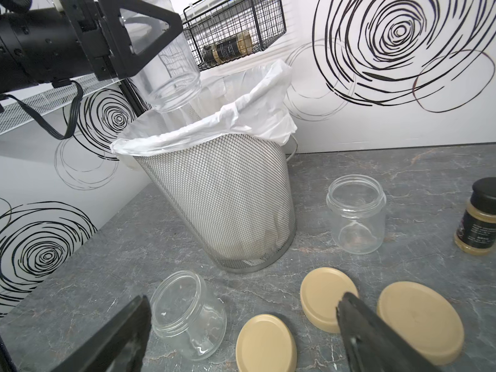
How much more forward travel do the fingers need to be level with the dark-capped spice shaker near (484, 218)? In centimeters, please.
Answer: 15.8 cm
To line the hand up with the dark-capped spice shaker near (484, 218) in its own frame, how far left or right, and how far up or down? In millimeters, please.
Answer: 302 mm right and 65 mm down
